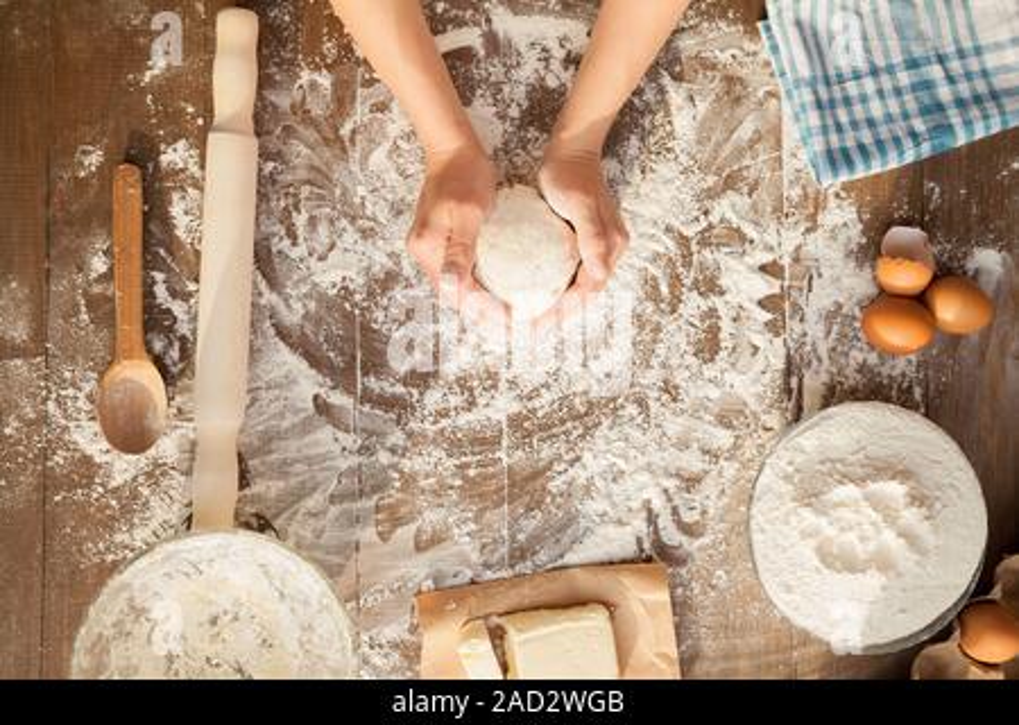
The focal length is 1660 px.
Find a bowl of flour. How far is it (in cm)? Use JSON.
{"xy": [868, 529], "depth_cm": 132.3}
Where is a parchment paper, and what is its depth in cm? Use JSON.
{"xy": [560, 590], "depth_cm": 136.6}
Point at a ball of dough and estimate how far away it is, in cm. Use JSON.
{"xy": [526, 252], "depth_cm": 132.2}
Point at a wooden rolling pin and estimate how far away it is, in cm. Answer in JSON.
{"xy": [225, 268], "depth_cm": 132.4}
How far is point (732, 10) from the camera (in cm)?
139.8
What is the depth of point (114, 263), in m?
1.349
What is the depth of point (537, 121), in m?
1.387
